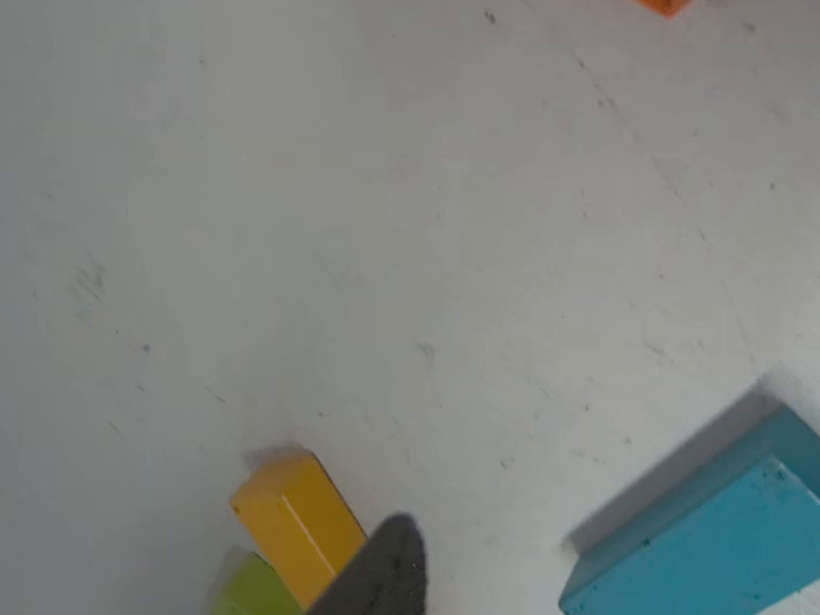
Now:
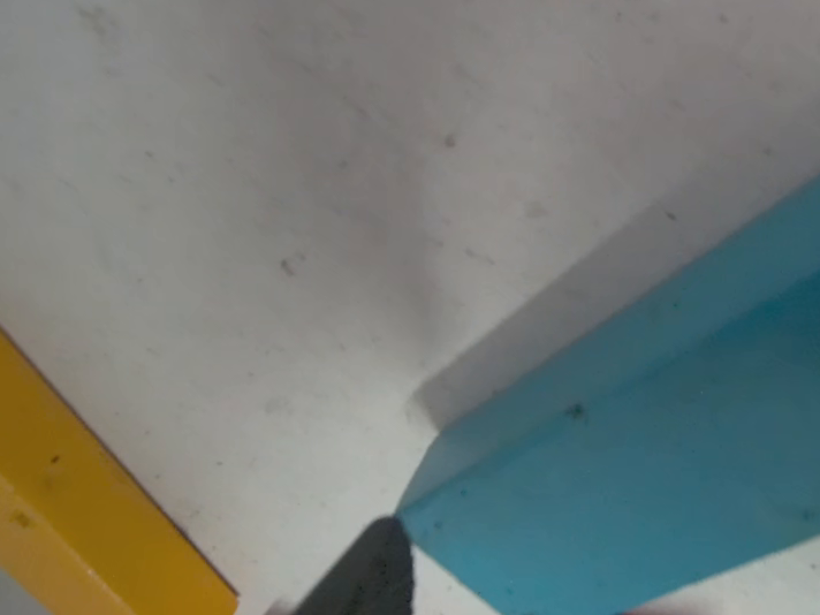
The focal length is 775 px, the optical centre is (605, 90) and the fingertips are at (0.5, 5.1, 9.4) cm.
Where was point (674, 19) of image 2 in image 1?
[680, 364]
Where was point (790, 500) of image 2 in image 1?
[746, 589]
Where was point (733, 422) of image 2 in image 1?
[716, 546]
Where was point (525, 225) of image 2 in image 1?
[622, 447]
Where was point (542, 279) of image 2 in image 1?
[631, 476]
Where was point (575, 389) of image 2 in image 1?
[644, 531]
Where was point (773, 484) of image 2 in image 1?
[736, 580]
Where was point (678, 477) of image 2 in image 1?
[696, 576]
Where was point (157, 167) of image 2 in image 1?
[442, 413]
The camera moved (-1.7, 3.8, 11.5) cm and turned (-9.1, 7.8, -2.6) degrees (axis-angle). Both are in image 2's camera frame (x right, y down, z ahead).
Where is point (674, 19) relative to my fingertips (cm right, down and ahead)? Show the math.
In image 1: (680, 364)
Lens distortion: small, but non-square pixels can throw off triangulation
Depth by eye ~ 7.7 cm
Right of the camera = (x - centre x) * depth / focal length = (674 - 605) * 7.7 / 775 = 0.7 cm
Down from the camera = (y - centre y) * depth / focal length = (19 - 90) * 7.7 / 775 = -0.7 cm
Offset = (right, down, depth) - fingertips = (0.7, -0.7, 7.7) - (0.5, 5.1, 9.4) = (0.2, -5.8, -1.7) cm
Would closing now pinch that exact spot? no
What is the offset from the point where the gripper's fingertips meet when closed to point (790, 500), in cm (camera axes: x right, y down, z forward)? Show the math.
In image 1: (746, 589)
Lens distortion: small
With the camera's turn undone = (746, 589) rotated by (9.1, -7.8, 2.6) degrees = (614, 428)
Disparity in x = 614 - 790 = -176 px
Pixels from centre = 614 - 605 = 9 px
Depth = (focal length * move right - pixels from centre * move ahead) / disparity = (775 * (-1.7) - 9 * 11.5) / (-176) = (-1317.5 - 103.5) / (-176) = -1421 / (-176) = 8.1 cm
Right of the camera ~ 1.9 cm
Down from the camera ~ 4.0 cm
Offset = (right, down, depth) - fingertips = (1.9, 4.0, 8.1) - (0.5, 5.1, 9.4) = (1.4, -1.1, -1.3) cm
Would closing now pinch that exact spot? maybe
